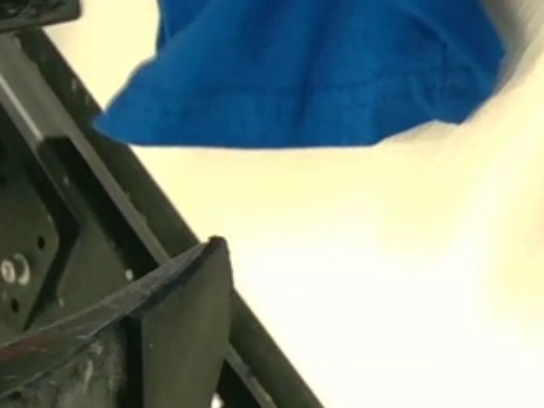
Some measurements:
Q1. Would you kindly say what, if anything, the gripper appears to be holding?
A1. Nothing that can be seen

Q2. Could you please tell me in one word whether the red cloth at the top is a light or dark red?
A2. Blue

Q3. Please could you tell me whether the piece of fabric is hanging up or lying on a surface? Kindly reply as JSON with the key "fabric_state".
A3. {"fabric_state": "lying on a surface"}

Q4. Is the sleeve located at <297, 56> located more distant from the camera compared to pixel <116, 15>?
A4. nope

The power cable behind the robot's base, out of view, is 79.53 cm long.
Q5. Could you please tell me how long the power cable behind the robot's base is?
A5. The power cable is 79.53 cm long.

